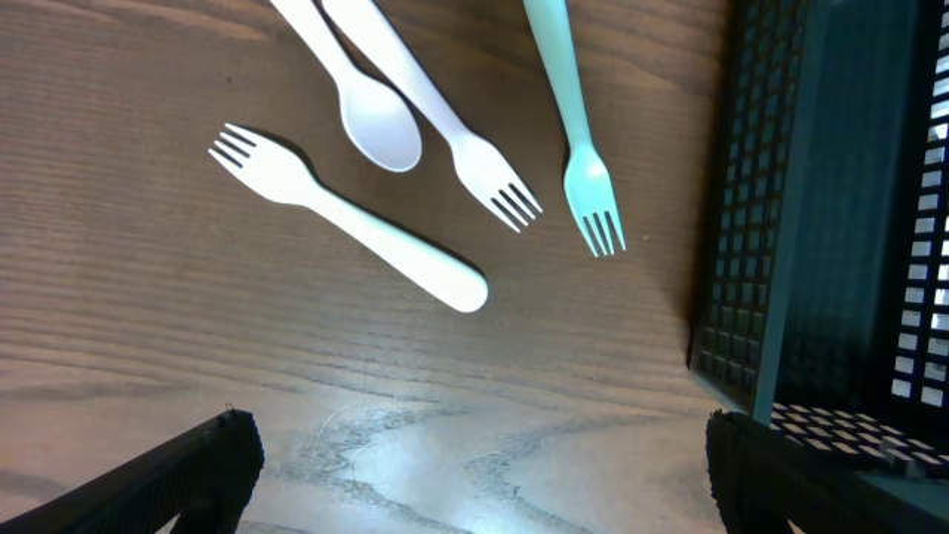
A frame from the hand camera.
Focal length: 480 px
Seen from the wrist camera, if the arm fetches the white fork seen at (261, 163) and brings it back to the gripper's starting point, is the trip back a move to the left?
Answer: No
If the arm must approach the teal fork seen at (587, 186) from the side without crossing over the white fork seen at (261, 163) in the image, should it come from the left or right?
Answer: Right
